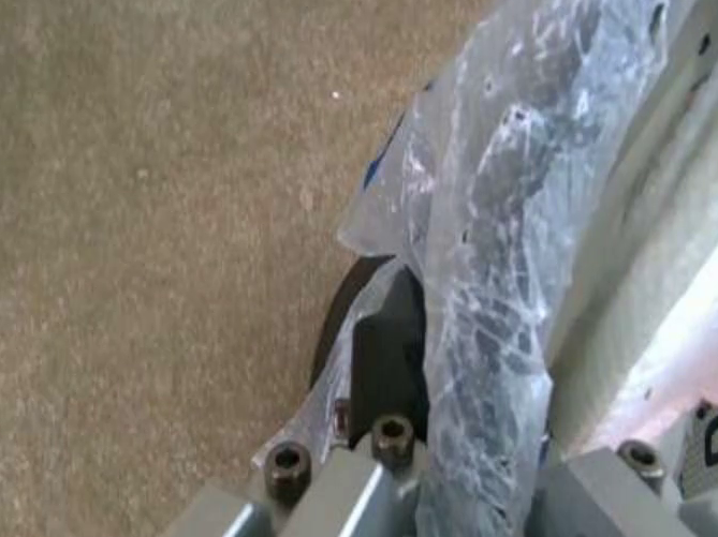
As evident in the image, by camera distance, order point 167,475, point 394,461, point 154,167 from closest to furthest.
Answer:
point 394,461, point 167,475, point 154,167

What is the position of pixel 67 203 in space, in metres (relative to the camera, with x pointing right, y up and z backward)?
(-0.208, 0.035, -0.380)

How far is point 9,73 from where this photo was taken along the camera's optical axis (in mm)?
404

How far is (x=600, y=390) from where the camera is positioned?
0.346 feet

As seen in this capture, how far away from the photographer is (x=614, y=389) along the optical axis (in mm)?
104

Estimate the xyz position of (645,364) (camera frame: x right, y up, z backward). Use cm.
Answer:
(5.8, -1.5, -10.2)

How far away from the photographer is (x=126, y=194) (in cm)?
38.8

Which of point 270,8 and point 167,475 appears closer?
point 167,475

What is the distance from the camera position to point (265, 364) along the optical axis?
1.199 ft

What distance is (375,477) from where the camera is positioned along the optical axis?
87 millimetres

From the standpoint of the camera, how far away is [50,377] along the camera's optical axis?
34.4 cm

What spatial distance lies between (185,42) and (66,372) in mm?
214

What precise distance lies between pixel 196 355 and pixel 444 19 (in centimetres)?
30.7

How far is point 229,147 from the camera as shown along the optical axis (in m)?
0.411

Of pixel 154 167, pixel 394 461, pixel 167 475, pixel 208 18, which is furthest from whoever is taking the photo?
pixel 208 18

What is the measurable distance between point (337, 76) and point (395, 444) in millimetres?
375

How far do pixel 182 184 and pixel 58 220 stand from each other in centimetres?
8.6

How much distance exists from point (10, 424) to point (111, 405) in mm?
60

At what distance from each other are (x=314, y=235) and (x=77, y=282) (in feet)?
0.545

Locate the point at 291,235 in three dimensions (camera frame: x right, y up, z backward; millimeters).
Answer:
(-51, 18, -396)

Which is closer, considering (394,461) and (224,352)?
(394,461)

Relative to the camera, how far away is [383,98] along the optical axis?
44.4 centimetres
